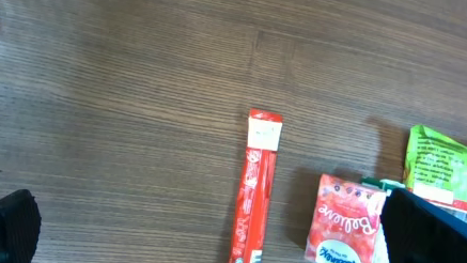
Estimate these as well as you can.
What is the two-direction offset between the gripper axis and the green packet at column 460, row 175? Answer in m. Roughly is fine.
Right by 0.23 metres, down by 0.14 metres.

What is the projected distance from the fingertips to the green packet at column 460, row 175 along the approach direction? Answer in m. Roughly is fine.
0.18 metres.

